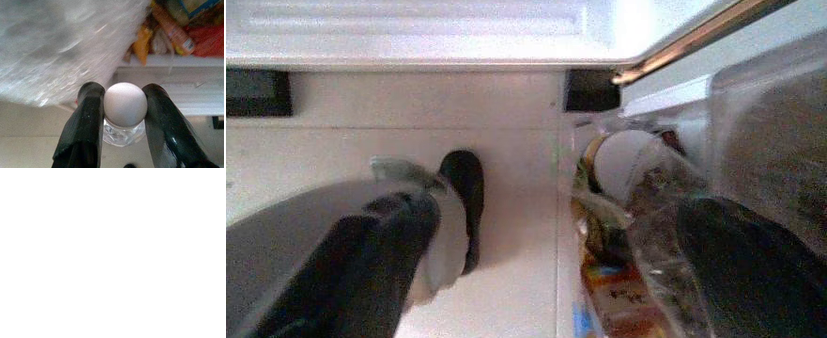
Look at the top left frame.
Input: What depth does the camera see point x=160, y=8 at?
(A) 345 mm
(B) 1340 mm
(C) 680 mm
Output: A
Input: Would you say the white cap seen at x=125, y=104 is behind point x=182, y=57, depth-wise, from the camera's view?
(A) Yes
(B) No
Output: B
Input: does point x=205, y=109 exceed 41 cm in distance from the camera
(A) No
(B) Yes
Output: B
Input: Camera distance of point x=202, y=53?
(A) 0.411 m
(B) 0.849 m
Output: A
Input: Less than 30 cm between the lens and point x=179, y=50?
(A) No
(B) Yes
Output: A
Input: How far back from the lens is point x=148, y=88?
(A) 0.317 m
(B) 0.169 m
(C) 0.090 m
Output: C
